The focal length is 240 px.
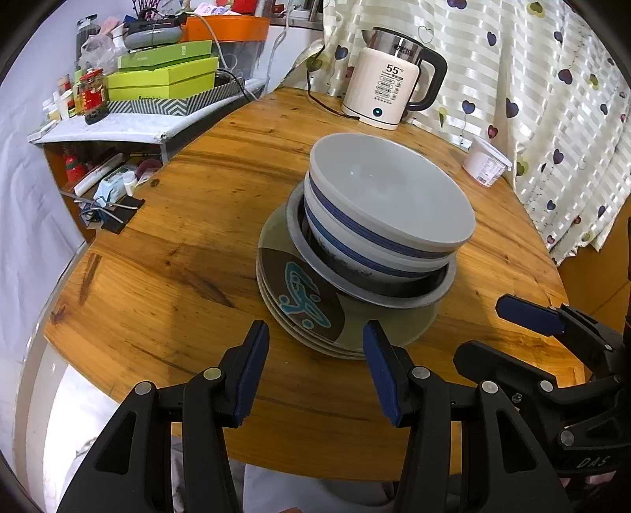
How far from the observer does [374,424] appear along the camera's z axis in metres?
0.138

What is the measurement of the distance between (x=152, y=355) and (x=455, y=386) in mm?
178

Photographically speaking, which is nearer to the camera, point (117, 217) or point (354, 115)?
point (117, 217)

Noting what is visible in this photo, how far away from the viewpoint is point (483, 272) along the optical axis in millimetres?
258

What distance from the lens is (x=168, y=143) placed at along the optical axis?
34.3 cm

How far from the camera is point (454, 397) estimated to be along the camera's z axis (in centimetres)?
6.5

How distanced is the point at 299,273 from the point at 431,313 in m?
0.101

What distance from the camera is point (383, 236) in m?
0.105

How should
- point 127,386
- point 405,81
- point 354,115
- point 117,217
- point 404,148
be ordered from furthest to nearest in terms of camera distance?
point 354,115 > point 405,81 > point 117,217 > point 404,148 > point 127,386

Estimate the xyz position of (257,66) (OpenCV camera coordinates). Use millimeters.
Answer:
(-177, -625, 563)

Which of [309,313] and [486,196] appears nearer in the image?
[309,313]

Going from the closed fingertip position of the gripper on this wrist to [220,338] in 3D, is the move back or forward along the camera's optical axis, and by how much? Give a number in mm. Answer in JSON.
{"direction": "forward", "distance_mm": 24}

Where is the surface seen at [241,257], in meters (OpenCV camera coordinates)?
(-0.060, -0.005, 0.196)

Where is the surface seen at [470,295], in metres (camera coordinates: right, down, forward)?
(0.175, 0.035, 0.228)

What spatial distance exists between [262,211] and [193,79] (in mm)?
389

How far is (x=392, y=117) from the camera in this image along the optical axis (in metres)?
0.451

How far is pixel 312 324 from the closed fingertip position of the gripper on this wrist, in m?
0.008

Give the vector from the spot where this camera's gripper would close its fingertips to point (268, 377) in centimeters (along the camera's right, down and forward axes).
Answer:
(-2.9, 4.0, 1.5)

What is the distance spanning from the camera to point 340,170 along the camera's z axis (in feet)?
0.477

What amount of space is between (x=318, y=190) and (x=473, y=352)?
0.108 m

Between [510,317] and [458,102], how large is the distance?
71.6cm

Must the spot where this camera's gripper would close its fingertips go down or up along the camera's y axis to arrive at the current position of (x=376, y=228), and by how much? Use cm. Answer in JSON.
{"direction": "up", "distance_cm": 5.0}

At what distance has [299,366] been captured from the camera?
155 millimetres

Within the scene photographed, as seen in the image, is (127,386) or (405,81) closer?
(127,386)

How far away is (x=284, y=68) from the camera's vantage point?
0.561 meters

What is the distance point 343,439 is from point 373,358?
8.1 cm

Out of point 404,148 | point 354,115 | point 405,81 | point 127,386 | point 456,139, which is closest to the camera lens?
point 127,386
